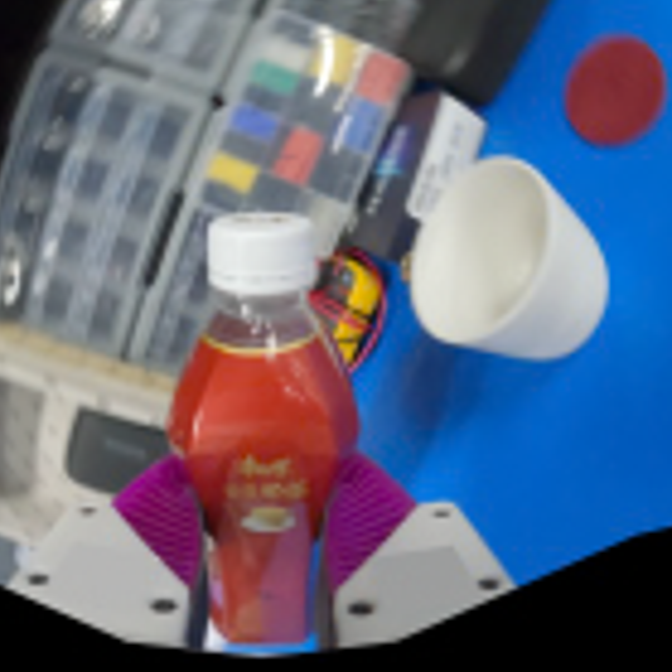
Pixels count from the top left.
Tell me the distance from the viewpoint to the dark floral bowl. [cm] I can't tell, because I don't see any dark floral bowl.
How much distance separates the camera from the spot at column 74, row 70 (cm)? Roughly 26.6 centimeters.
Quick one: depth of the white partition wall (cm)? The camera can't see the white partition wall from here.
how far away is the spot at column 350, row 239 from the white paper cup @ column 510, row 263
[cm] The distance is about 16.1 centimeters.
Looking at this photo, what's the depth of the spot at column 389, row 161 (cm)? Roughly 32.7 centimeters.
